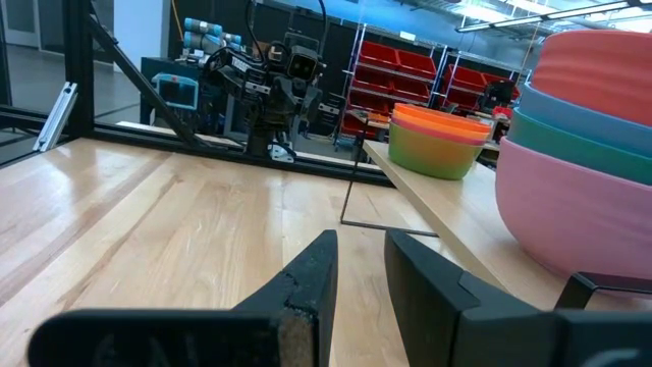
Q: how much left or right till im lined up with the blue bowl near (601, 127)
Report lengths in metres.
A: 0.123 metres right to line up with the blue bowl near (601, 127).
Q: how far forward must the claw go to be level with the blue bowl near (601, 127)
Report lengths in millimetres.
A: About 64 millimetres.
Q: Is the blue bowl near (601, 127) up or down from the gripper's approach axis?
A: For pointing at the blue bowl near (601, 127), the required vertical shift in the end effector's frame is up.
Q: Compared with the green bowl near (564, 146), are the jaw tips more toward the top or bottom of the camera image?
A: The jaw tips are nearer the bottom of the camera image than the green bowl near (564, 146).
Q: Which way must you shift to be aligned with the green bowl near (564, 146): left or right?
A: Easy: right.
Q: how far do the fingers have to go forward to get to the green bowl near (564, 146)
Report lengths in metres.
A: Roughly 0.074 metres.
